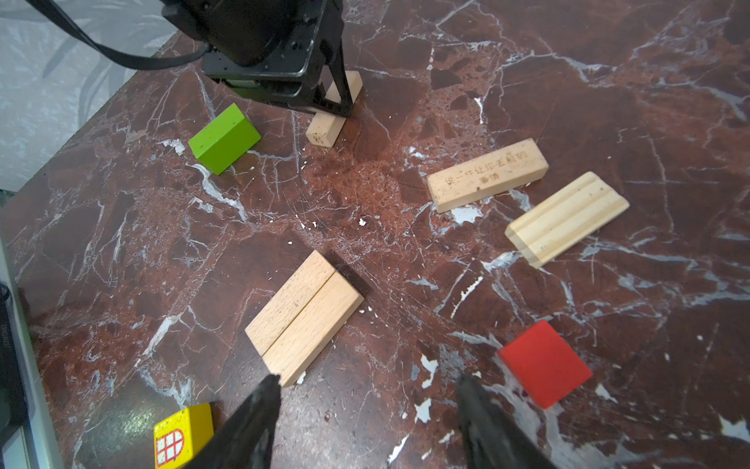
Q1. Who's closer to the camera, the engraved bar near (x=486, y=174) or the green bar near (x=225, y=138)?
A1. the engraved bar

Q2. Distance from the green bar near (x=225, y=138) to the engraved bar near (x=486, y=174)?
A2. roughly 24.2 cm

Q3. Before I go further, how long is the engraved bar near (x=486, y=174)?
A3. roughly 7.9 cm

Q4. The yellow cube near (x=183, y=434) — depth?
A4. roughly 17.3 cm

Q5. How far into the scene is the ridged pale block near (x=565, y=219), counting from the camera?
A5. roughly 16.1 cm

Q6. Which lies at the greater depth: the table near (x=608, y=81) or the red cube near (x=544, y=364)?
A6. the table

